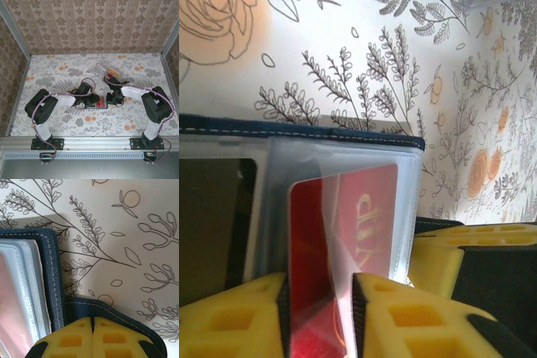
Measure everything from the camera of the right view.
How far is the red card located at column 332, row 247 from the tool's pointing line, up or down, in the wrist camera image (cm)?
1.3 up
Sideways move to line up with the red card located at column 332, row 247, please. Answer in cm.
0.3 to the right
